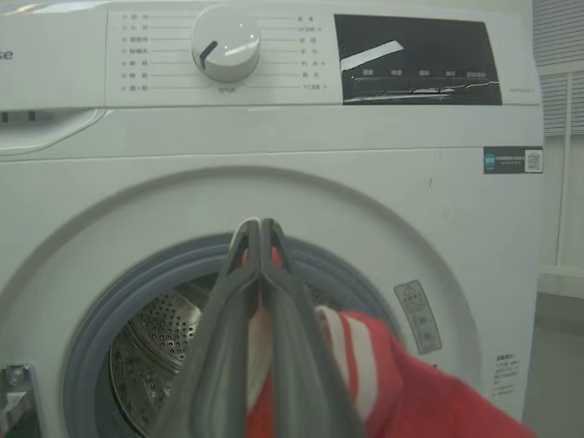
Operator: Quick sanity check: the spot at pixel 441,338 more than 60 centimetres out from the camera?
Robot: no
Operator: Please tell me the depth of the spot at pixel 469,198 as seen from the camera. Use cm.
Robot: ~29.5 centimetres
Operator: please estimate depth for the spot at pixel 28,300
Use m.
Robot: ~0.245 metres
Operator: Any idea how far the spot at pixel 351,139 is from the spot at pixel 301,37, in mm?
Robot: ~102 millimetres
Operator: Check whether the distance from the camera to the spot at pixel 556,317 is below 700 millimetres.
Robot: no
